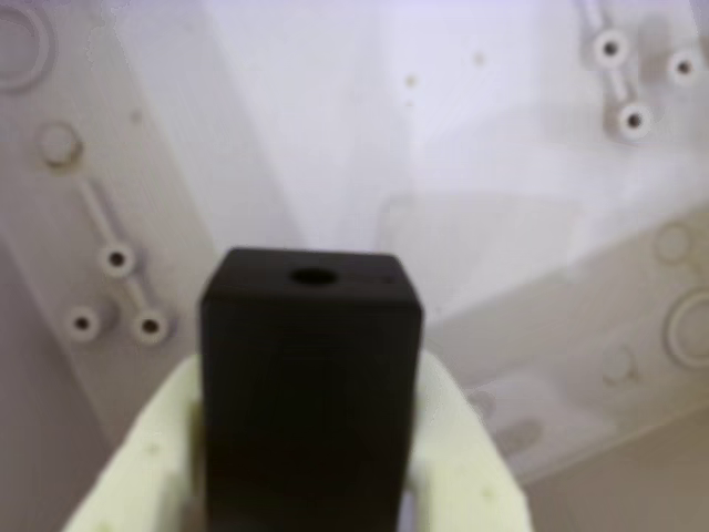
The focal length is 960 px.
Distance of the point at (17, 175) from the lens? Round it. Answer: That's 15 centimeters.
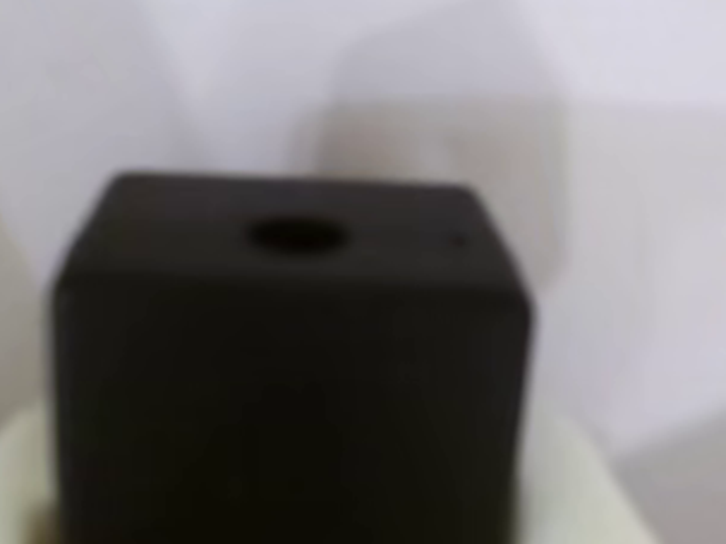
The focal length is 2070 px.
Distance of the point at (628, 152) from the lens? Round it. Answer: That's 12 centimeters.
